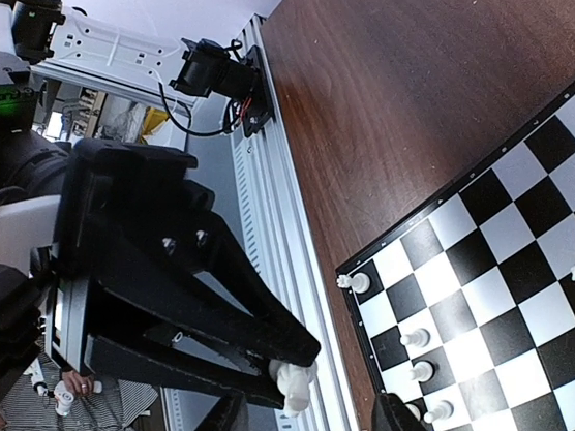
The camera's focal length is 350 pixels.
Query: From this vantage point, how far off is the spot at (108, 350) in cm?
Result: Around 10.8 cm.
Query: Is the spot at (498, 4) at less than 40 cm from the camera?
Result: Yes.
Query: What's the depth of the spot at (51, 3) in this frame in cm?
Result: The camera is 29.8 cm from the spot at (51, 3).
Query: In this picture, how far from the camera is the spot at (184, 161) in cm?
Result: Its depth is about 14.1 cm.
